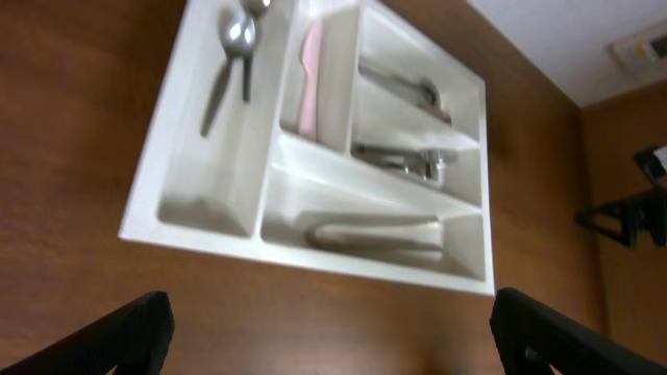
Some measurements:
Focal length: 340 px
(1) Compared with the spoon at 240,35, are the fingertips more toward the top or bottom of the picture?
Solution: bottom
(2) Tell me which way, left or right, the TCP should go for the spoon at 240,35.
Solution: left
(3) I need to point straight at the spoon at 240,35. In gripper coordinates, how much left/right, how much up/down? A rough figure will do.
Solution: left 9 cm, then up 6 cm
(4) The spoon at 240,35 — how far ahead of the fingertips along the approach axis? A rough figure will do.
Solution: 29 cm
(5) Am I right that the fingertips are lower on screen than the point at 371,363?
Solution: no
